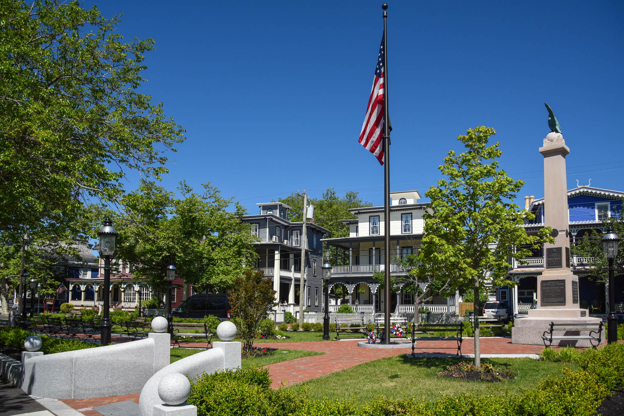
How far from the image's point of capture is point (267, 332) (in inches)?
782

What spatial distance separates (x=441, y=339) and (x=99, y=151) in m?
13.4

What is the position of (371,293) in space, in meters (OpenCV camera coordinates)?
(5.95, 8.55, 43.94)

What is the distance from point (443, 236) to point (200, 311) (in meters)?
25.6

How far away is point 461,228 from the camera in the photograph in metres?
9.54

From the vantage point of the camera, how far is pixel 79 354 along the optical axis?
27.4 feet

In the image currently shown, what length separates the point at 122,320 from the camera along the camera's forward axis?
1132 inches

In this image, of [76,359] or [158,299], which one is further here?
[158,299]

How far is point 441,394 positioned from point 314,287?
149 feet

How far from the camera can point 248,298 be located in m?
14.9

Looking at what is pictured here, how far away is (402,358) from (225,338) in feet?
22.0

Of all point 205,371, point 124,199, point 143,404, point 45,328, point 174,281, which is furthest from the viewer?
point 174,281

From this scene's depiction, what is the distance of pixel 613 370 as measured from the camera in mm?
7562

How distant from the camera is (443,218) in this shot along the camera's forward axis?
991cm

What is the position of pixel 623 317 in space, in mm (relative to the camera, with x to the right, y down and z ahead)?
(19879, 6992, 28031)

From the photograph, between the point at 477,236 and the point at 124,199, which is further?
the point at 124,199

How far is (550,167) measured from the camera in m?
16.7

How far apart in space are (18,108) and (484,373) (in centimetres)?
1296

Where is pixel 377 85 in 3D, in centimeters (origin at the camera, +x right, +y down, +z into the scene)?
(222, -417, 1494)

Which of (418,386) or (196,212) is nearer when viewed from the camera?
(418,386)

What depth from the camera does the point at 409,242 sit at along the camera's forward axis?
38.8 meters

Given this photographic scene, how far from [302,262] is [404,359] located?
19.5 meters

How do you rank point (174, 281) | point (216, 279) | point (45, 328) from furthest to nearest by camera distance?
1. point (174, 281)
2. point (216, 279)
3. point (45, 328)
